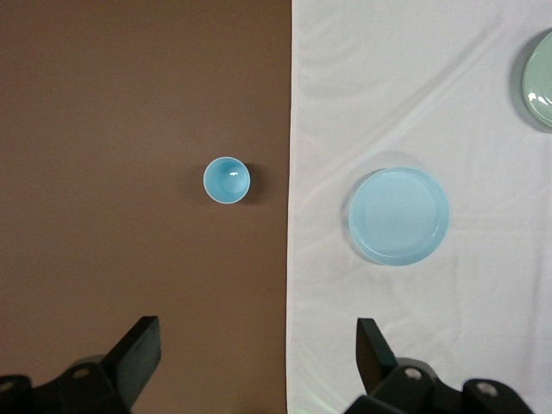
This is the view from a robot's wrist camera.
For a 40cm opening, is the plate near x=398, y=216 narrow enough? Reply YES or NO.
YES
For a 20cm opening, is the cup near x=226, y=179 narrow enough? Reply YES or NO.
YES
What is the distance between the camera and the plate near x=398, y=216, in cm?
The plate near x=398, y=216 sits about 62cm away.
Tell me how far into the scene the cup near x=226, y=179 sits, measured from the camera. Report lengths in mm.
I'd estimate 626mm.
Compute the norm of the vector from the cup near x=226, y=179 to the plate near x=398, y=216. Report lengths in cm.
About 33cm, straight-line.
